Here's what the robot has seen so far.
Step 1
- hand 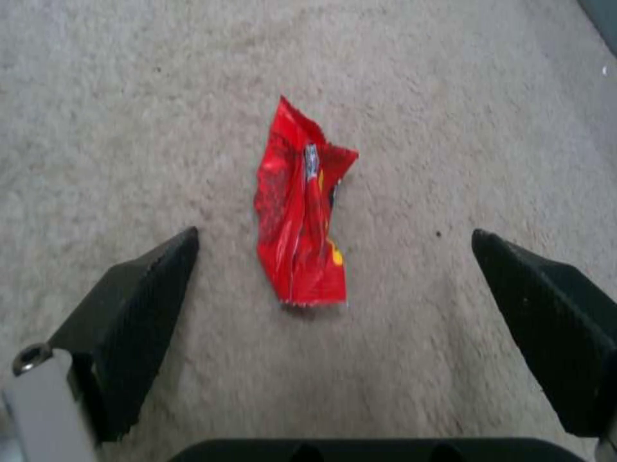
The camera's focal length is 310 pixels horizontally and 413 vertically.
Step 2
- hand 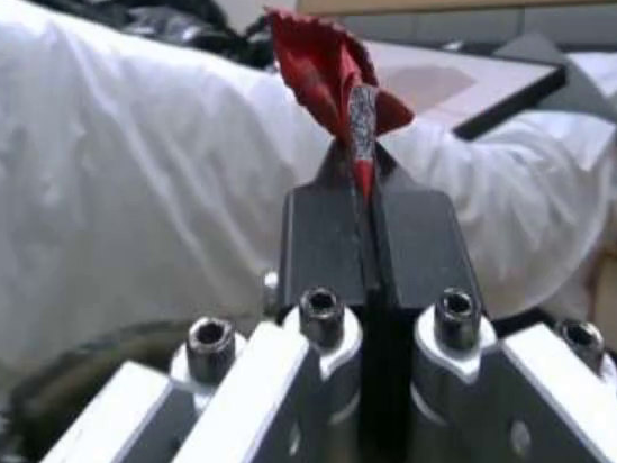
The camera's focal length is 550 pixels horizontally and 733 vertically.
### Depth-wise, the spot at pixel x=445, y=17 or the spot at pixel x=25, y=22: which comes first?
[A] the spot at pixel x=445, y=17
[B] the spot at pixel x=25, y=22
B

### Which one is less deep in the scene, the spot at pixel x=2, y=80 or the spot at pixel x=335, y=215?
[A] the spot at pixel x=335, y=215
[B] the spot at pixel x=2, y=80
A

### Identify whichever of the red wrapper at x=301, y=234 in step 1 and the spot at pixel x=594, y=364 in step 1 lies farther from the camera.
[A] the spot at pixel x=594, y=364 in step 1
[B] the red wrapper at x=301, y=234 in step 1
B

